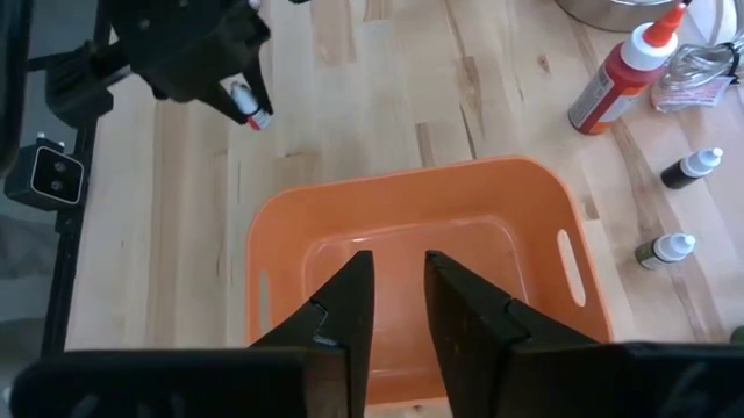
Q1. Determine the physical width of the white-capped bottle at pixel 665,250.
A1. around 1.9 cm

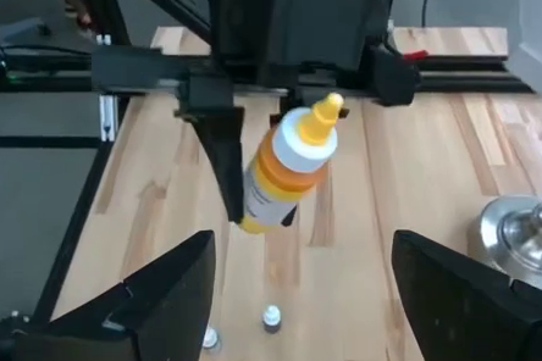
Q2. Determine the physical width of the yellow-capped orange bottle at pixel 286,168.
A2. around 3.2 cm

